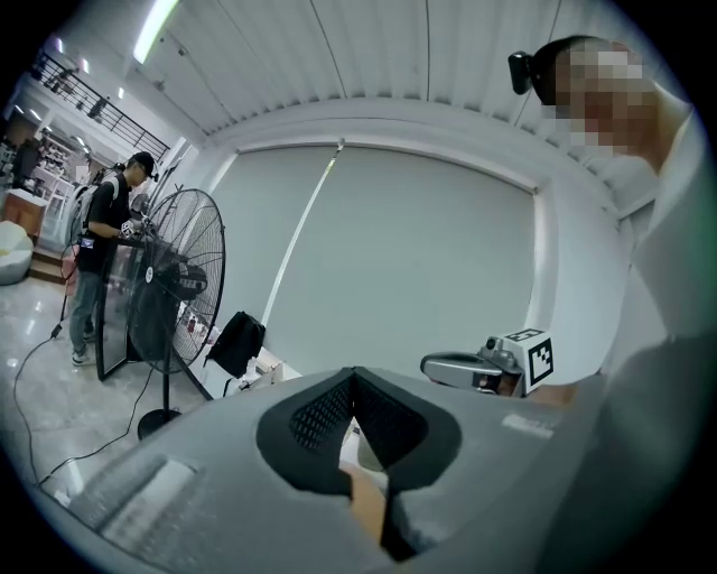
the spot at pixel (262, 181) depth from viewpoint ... 63 inches
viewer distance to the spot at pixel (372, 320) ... 44 inches
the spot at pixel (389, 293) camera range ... 44 inches
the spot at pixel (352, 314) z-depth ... 46 inches
